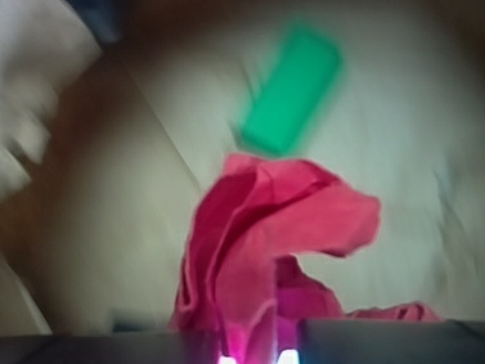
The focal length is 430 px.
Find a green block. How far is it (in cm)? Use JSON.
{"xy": [290, 98], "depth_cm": 20.6}
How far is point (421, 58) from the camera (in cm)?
20.5
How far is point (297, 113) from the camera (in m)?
0.206
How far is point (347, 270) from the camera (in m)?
0.200
